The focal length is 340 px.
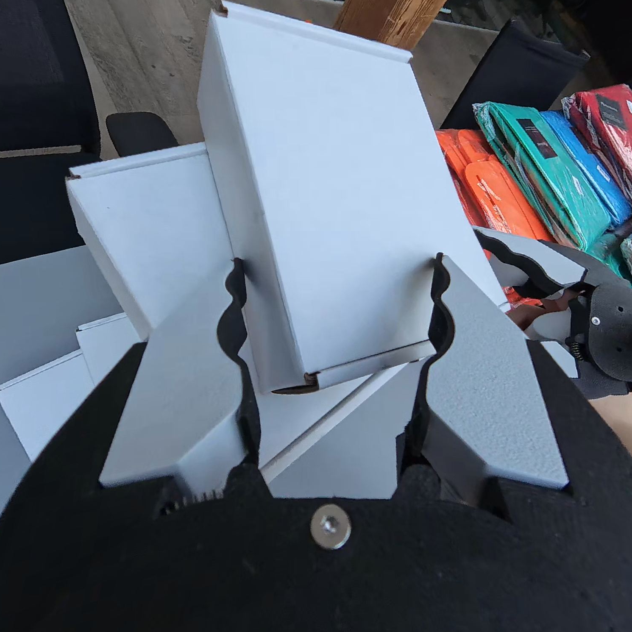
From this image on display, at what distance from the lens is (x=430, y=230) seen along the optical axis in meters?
0.15

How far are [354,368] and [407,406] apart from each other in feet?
1.79

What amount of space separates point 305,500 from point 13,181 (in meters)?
0.87

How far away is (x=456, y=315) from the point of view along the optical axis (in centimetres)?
9.5

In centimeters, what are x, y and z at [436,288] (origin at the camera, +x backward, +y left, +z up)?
(-11.8, -4.3, 1.1)

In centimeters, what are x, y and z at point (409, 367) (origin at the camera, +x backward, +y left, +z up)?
(-65.0, -18.2, -9.4)

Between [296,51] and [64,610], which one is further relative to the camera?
[296,51]

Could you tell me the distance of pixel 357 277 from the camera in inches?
5.00

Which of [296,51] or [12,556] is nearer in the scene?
[12,556]

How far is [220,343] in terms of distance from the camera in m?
0.09

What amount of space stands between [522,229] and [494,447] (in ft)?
2.24

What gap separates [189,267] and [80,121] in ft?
2.31

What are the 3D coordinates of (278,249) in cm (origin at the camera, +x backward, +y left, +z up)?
(-11.7, 1.2, 2.3)

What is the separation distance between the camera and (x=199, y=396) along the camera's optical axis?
7.9 centimetres

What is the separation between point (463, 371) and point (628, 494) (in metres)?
0.03

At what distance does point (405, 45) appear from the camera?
91.2 cm

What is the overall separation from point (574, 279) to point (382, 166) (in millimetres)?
195

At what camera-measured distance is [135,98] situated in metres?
1.39

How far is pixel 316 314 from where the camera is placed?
0.386ft

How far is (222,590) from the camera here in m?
0.05
